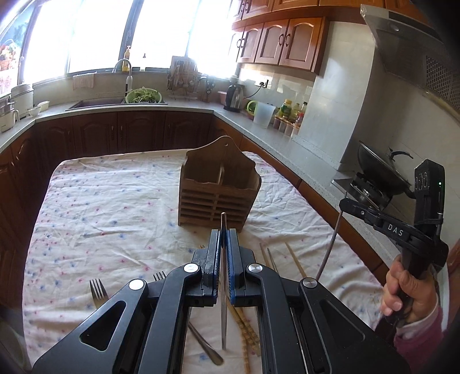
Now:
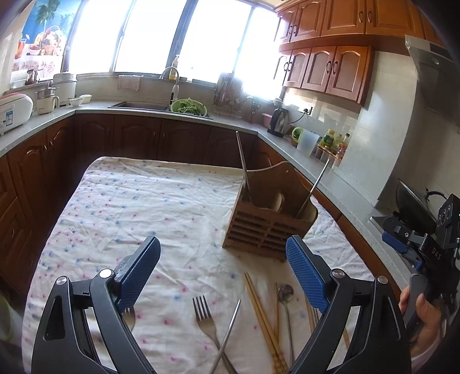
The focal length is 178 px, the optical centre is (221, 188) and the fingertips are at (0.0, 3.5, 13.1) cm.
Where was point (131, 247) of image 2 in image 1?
[97, 239]
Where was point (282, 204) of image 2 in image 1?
[222, 176]
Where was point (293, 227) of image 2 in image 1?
[239, 197]
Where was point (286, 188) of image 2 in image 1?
[228, 161]
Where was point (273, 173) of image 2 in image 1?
[213, 149]
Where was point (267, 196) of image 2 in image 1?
[211, 171]
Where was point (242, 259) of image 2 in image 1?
[198, 233]
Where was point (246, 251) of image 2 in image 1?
[201, 225]
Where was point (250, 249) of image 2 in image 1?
[205, 224]
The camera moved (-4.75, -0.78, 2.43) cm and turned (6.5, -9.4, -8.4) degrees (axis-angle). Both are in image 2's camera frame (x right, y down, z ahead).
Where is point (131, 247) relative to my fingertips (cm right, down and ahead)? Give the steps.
Same point in image 1: (97, 239)
Lens distortion: too large to triangulate
Depth ≈ 28.1 cm
Right of the camera ≈ -16.2 cm
Down from the camera ≈ 10.6 cm
Offset = (right, down, depth) − fingertips = (-16.2, 10.6, 28.1) − (0.0, 3.5, 13.1) = (-16.2, 7.1, 15.0) cm
Would closing now pinch that exact spot? no
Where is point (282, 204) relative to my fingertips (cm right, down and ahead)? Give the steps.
Same point in image 1: (222, 176)
Lens distortion: too large to triangulate
Depth ≈ 27.9 cm
Right of the camera ≈ 10.1 cm
Down from the camera ≈ 2.6 cm
Offset = (right, down, depth) − fingertips = (10.1, 2.6, 27.9) − (0.0, 3.5, 13.1) = (10.1, -0.9, 14.8) cm
Would closing now pinch that exact spot? no
